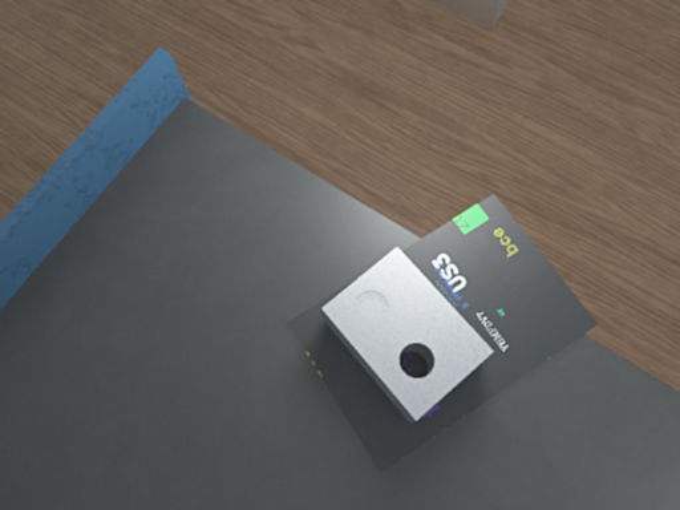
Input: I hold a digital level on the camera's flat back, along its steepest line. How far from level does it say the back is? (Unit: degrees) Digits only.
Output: 19
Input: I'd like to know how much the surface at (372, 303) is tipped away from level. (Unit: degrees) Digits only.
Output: 0
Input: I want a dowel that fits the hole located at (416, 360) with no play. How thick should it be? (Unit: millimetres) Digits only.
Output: 49
